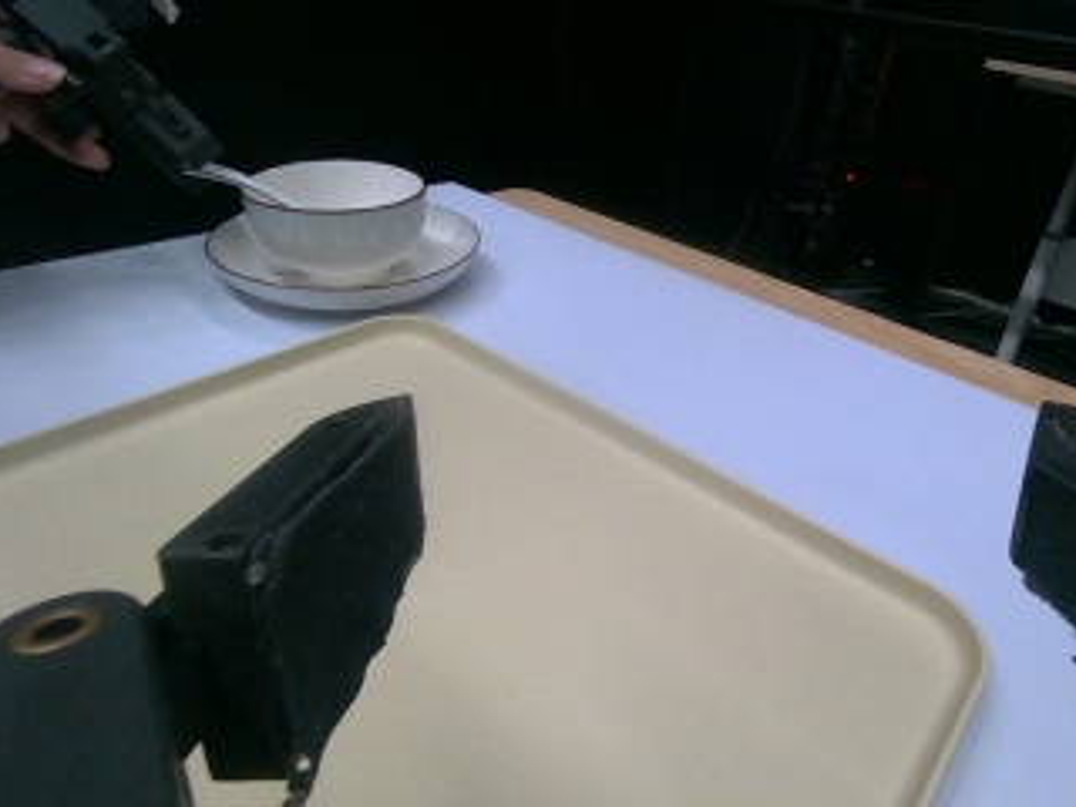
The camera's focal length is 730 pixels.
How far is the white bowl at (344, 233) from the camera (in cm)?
43.5
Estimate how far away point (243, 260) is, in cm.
48.7
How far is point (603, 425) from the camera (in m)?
0.382
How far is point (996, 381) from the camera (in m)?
0.524
